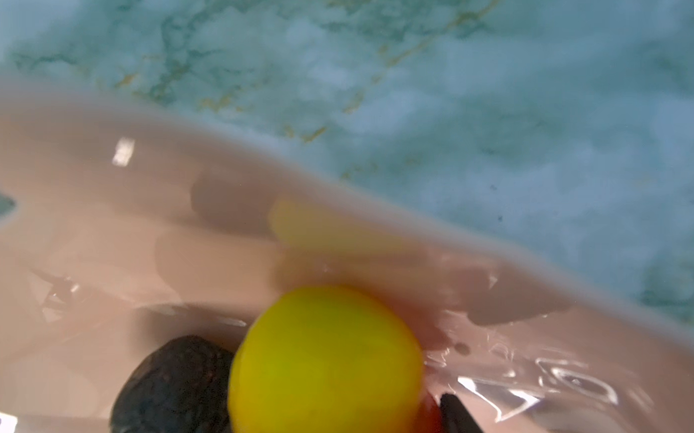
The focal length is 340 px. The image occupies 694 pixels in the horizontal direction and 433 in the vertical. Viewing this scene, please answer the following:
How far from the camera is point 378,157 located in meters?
0.086

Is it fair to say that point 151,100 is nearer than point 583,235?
No

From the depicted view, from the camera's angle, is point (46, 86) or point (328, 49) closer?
point (328, 49)

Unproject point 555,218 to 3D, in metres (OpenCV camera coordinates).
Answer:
(0.049, 0.000, 0.079)

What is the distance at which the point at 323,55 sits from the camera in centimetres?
8.1

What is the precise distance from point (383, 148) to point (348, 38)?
0.025 metres

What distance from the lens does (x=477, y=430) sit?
7.4 centimetres

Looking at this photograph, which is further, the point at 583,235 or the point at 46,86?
the point at 46,86

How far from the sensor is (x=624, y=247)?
0.251 feet

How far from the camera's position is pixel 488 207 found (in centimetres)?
8.2

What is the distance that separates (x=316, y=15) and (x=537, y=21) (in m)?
0.046

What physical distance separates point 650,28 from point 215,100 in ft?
0.320

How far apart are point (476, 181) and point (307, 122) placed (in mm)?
45

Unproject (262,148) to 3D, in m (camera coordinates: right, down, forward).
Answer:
(-0.024, -0.018, 0.095)

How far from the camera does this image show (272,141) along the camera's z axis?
0.307 ft

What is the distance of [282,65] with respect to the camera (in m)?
0.085

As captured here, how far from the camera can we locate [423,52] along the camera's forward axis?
74mm

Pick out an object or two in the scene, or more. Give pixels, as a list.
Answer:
- red-yellow fruit (325, 398)
